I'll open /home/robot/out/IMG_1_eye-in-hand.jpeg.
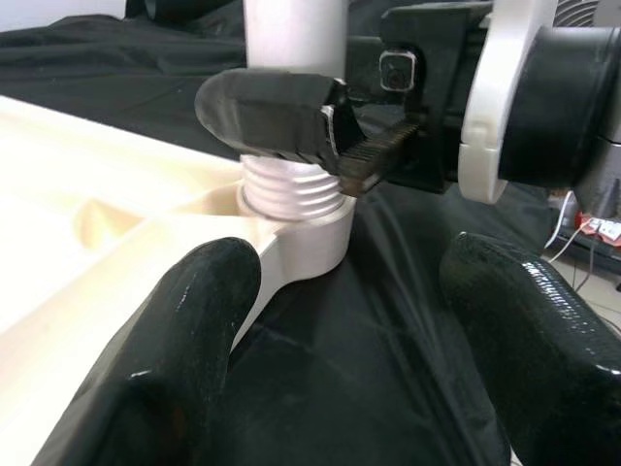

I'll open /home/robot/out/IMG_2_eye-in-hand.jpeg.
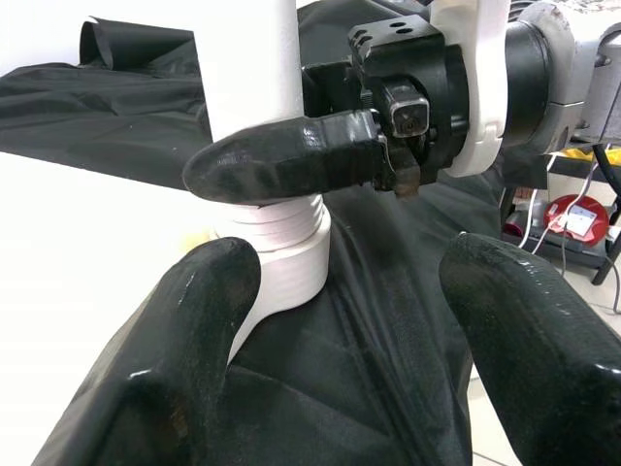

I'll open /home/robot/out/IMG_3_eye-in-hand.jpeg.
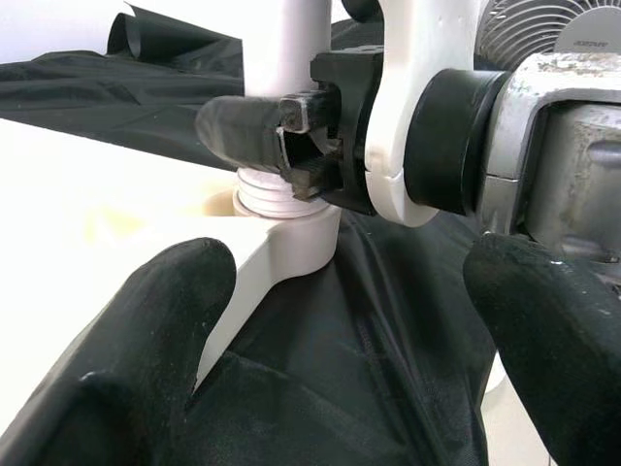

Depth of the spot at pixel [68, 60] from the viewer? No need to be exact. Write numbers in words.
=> forty-two centimetres
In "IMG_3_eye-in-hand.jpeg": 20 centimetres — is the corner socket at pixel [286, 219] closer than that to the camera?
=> yes
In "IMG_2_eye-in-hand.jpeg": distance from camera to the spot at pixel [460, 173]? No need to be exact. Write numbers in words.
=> fifteen centimetres
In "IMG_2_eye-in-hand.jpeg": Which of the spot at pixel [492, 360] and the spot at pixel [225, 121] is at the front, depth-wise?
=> the spot at pixel [492, 360]
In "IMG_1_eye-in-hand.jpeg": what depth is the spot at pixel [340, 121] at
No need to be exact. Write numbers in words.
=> ten centimetres
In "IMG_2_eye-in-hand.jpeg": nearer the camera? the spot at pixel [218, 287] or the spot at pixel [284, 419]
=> the spot at pixel [218, 287]
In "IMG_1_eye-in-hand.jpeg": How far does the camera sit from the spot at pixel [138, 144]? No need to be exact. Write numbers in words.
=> nineteen centimetres
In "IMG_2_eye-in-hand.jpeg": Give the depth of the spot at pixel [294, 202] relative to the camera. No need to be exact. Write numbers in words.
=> fifteen centimetres
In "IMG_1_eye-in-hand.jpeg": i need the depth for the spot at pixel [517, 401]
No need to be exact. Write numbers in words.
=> seven centimetres
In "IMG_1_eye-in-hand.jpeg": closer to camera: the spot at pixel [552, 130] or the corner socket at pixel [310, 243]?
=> the spot at pixel [552, 130]
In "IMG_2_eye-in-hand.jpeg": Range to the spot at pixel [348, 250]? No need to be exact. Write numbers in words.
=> twenty-one centimetres
